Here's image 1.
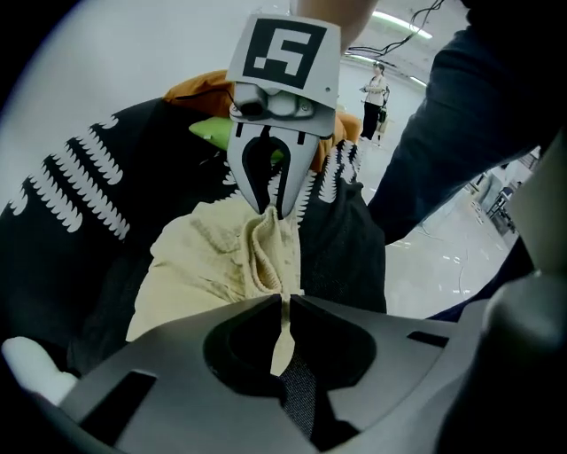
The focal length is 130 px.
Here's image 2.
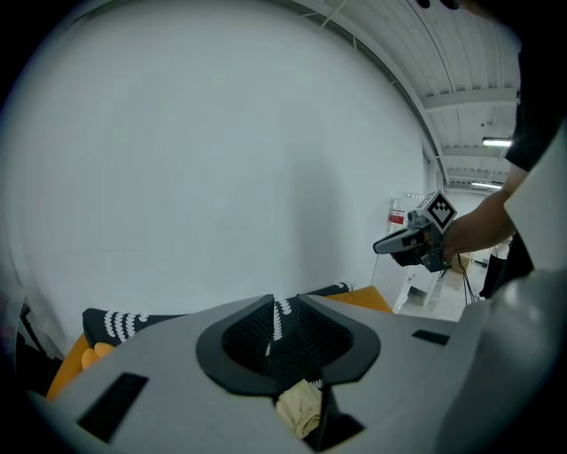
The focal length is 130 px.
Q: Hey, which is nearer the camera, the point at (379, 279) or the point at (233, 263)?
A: The point at (233, 263)
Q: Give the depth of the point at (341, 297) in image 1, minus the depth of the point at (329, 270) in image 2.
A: -0.572 m
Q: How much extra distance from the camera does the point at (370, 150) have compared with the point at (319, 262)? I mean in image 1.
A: 1.739 m
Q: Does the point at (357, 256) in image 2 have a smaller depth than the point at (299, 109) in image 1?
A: No
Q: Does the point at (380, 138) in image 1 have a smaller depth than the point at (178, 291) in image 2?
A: No
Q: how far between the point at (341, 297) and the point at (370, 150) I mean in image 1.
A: 2.713 m
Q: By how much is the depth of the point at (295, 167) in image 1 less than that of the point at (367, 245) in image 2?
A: 0.734 m
